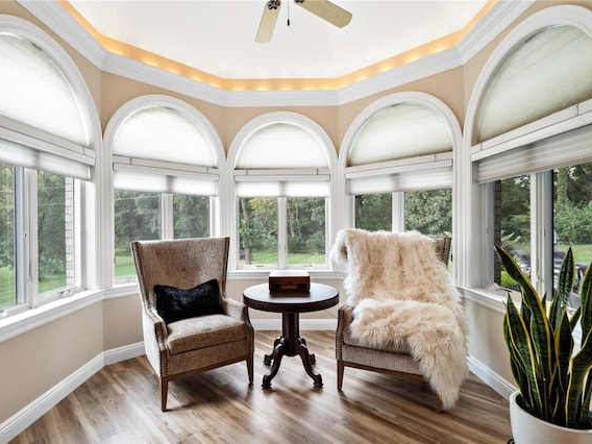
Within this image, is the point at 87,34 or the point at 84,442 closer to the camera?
the point at 84,442

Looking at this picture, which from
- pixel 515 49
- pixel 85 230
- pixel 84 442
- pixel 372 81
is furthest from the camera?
pixel 372 81

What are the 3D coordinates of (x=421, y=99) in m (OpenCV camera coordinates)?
(1.19, -1.17, 3.02)

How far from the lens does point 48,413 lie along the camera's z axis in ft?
6.61

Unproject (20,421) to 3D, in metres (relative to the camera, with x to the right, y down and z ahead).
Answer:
(-1.68, 1.21, 1.83)

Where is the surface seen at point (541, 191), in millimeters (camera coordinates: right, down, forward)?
(1665, -208, 2175)

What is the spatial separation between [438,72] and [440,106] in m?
0.33

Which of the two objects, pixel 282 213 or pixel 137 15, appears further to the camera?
pixel 282 213

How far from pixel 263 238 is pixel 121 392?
2021 millimetres

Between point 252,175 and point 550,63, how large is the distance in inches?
104

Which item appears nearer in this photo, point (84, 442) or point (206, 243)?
point (84, 442)

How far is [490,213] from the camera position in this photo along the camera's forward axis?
2.70 meters

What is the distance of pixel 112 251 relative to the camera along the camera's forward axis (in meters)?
2.78

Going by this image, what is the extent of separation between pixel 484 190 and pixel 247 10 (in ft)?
8.67

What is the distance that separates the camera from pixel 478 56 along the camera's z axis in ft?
8.49

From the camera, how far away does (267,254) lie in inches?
146

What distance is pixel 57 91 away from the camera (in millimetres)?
2267

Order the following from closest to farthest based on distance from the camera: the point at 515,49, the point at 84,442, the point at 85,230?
the point at 84,442 → the point at 515,49 → the point at 85,230

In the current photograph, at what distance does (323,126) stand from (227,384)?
109 inches

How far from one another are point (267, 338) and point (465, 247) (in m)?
2.12

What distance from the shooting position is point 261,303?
228 centimetres

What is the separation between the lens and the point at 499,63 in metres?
2.37

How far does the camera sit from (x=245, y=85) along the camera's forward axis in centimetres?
355
